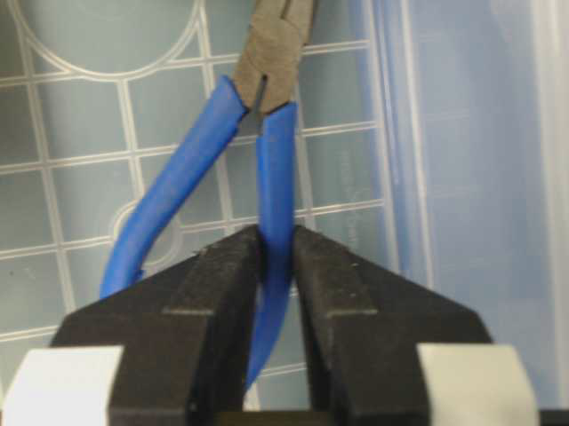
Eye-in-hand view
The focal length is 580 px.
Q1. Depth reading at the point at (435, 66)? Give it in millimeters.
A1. The depth is 179 mm.

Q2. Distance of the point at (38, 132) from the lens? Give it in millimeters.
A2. Looks like 174 mm.

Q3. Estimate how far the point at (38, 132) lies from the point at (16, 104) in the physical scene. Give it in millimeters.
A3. About 10 mm apart.

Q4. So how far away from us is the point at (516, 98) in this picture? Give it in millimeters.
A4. That's 182 mm.

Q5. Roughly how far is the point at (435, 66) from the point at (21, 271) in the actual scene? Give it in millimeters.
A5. 143 mm

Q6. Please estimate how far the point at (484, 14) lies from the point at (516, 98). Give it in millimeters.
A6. roughly 28 mm

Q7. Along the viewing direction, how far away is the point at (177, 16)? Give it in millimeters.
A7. Its depth is about 173 mm.

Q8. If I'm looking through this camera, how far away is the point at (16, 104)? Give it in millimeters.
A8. The depth is 173 mm.

